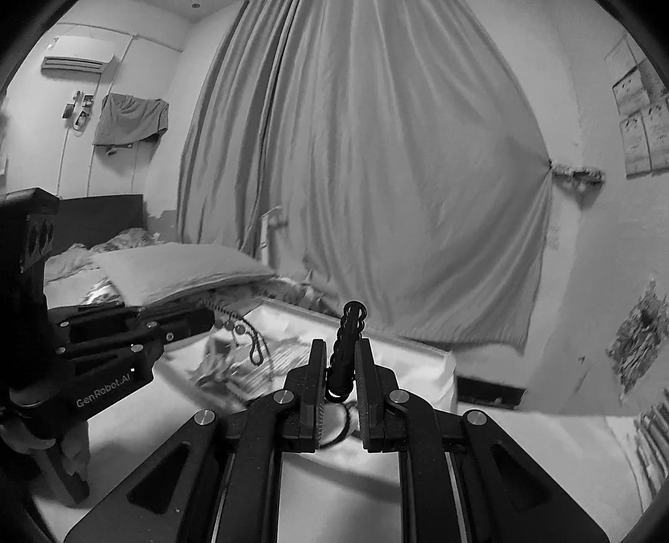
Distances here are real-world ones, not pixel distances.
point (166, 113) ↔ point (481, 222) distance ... 287.0 centimeters.
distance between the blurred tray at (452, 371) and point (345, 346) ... 24.9 centimeters.
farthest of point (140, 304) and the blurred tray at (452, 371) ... Point (140, 304).
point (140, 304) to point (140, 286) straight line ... 6.8 centimeters.
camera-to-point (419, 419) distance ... 6.7 centimeters.
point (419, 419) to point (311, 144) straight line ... 149.5 centimeters.
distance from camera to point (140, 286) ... 49.9 centimeters.
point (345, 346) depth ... 12.2 centimeters.
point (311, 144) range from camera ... 130.7 centimeters.
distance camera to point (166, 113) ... 174.3 centimeters.
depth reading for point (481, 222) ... 107.0 centimeters.
